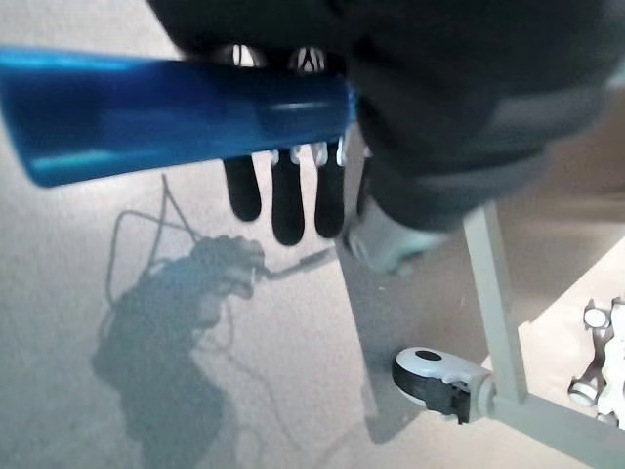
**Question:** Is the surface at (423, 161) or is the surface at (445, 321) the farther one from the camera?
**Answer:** the surface at (445, 321)

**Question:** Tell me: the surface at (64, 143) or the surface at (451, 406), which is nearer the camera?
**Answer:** the surface at (64, 143)

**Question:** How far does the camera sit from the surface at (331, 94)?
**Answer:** 103 millimeters

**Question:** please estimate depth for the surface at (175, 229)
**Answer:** 377 millimeters

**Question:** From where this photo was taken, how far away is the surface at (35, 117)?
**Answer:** 63 millimeters

